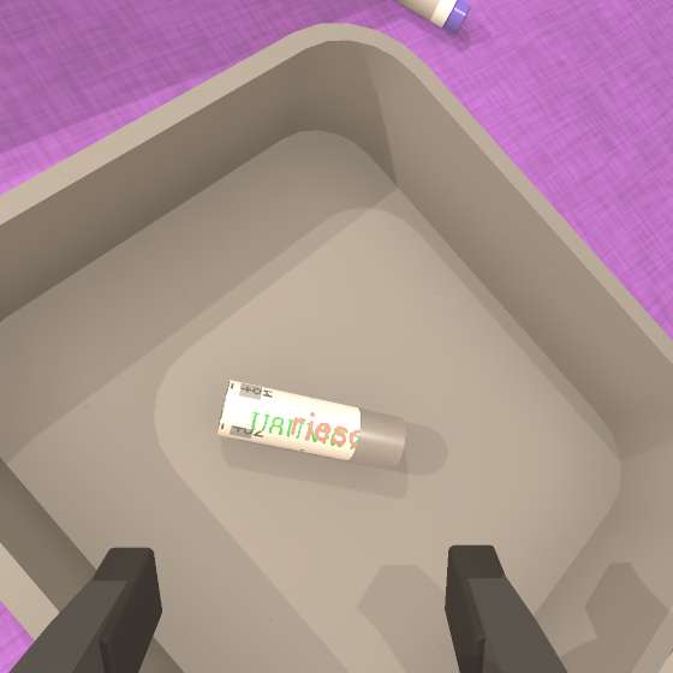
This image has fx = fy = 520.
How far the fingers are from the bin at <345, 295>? 132mm, roughly.
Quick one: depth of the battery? Roughly 193mm.
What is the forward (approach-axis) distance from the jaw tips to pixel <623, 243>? About 185mm along the axis.
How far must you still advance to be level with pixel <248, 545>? Close to 62mm.
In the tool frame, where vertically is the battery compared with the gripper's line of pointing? It's 4mm up.
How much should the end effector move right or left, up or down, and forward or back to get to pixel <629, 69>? 186mm to the right, 152mm up and 253mm forward in the gripper frame.
